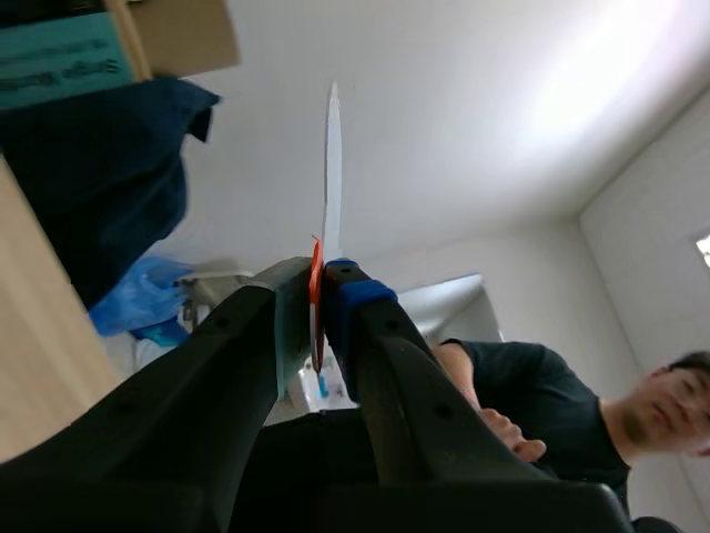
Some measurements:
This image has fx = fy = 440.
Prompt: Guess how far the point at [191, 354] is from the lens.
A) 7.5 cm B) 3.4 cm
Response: A

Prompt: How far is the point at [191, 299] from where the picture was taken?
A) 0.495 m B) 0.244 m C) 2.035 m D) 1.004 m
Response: C

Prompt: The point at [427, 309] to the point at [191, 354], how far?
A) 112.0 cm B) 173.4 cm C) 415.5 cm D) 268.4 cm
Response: D

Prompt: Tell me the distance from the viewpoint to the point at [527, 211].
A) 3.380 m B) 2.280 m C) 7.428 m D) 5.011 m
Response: B

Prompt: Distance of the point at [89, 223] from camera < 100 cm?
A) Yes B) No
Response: A

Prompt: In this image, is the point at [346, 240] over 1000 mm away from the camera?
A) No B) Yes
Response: B

